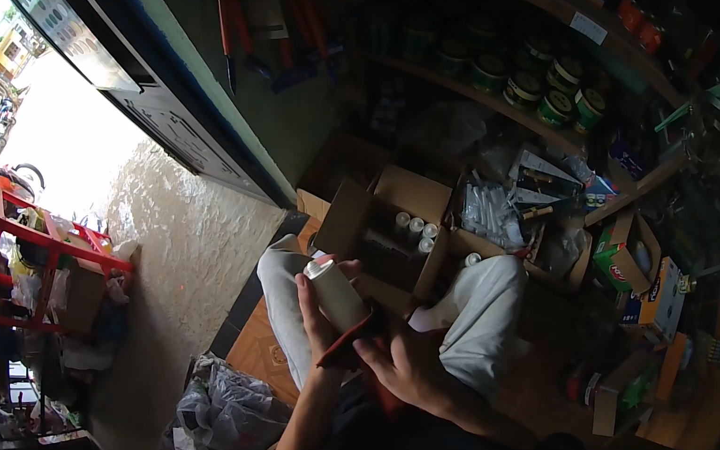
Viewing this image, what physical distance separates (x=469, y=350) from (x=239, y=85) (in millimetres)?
726

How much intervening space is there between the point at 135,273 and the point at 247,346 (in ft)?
2.597

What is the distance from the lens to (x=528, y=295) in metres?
0.964

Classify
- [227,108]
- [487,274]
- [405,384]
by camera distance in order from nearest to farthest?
[405,384] < [227,108] < [487,274]

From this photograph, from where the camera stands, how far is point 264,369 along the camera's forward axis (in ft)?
3.307

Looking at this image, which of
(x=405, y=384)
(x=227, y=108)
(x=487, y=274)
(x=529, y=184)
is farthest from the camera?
(x=529, y=184)

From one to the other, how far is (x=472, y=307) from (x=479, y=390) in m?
0.216

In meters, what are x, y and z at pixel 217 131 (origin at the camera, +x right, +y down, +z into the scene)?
(-0.389, -0.260, 0.693)

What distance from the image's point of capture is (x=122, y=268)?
3.652 feet

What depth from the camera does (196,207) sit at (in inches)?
50.47

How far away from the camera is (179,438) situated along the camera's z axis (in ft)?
2.265

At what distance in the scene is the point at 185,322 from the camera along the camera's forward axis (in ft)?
3.649

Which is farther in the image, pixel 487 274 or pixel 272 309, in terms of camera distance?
pixel 487 274

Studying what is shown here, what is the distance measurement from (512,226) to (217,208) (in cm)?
128.3

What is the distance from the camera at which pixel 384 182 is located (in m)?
0.944

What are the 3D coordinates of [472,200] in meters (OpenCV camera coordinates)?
(0.376, -0.082, 0.913)

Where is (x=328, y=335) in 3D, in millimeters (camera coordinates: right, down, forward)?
(-35, 125, 310)

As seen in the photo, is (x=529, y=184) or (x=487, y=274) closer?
(x=487, y=274)

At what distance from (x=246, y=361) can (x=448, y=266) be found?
2.921ft

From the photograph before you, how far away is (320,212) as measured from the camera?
100.8 cm

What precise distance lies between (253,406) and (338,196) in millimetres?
792

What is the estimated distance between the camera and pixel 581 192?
0.812 meters

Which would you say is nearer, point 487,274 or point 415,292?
point 487,274
